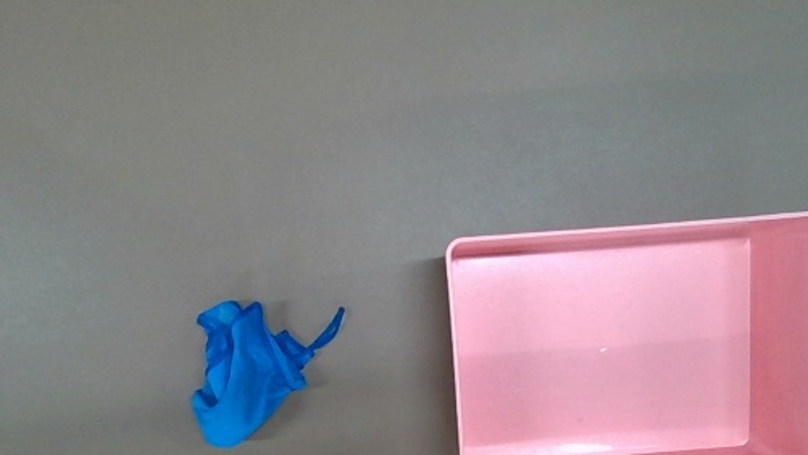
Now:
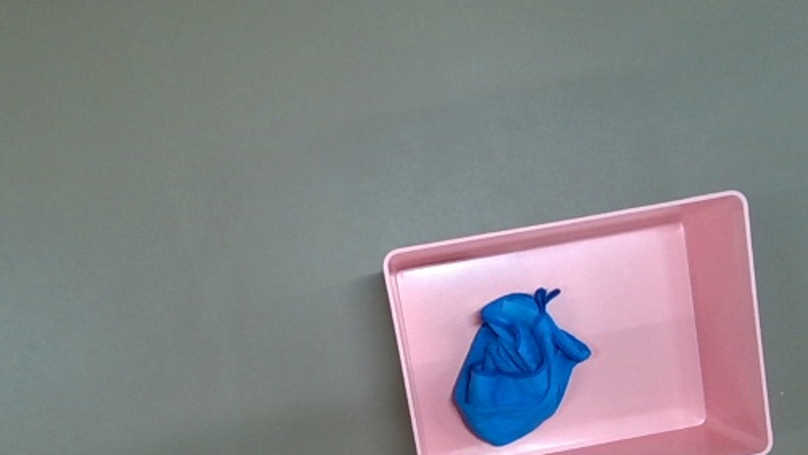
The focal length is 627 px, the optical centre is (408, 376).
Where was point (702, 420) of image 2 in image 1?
[744, 440]
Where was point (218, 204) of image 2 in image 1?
[280, 172]
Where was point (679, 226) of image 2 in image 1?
[746, 242]
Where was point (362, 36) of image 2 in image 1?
[444, 13]
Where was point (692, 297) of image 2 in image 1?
[751, 315]
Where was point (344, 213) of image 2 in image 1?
[406, 195]
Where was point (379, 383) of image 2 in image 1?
[423, 370]
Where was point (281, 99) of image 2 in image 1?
[354, 71]
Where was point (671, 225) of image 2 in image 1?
[738, 239]
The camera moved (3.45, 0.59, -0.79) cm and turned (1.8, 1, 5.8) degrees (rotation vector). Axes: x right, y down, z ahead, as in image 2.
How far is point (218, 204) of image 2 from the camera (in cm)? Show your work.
Same point in image 1: (280, 172)
Lens distortion: small
Without the rotation = (280, 172) rotated by (-1.8, -1, -5.8) degrees = (251, 207)
Disparity in x = 251 - 218 = 33 px
Pixels from centre = 251 - 408 = -157 px
Depth = (focal length * move right - pixels from centre * move ahead) / disparity = (627 * 3.45 - (-157) * (-0.79)) / 33 = (2163.15 - 124.03) / 33 = 2039.12 / 33 = 61.8 cm
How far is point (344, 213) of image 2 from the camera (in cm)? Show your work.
Same point in image 1: (406, 195)
Lens distortion: small
Without the rotation = (406, 195) rotated by (-1.8, -1, -5.8) degrees = (378, 218)
Disparity in x = 378 - 344 = 34 px
Pixels from centre = 378 - 408 = -30 px
Depth = (focal length * move right - pixels from centre * move ahead) / disparity = (627 * 3.45 - (-30) * (-0.79)) / 34 = (2163.15 - 23.7) / 34 = 2139.45 / 34 = 62.9 cm
